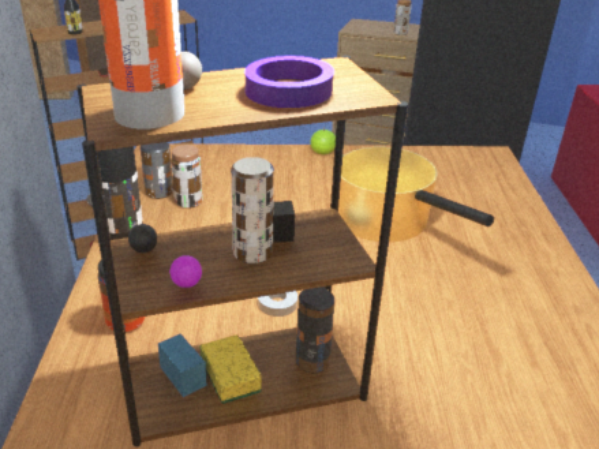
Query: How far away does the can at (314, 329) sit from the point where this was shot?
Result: 93.8 centimetres.
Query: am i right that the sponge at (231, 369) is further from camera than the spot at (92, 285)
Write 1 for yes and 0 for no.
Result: 0
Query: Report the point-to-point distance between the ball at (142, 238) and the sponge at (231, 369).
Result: 25.2 centimetres.
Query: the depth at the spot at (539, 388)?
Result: 100.7 centimetres.
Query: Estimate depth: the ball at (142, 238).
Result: 82.5 centimetres.
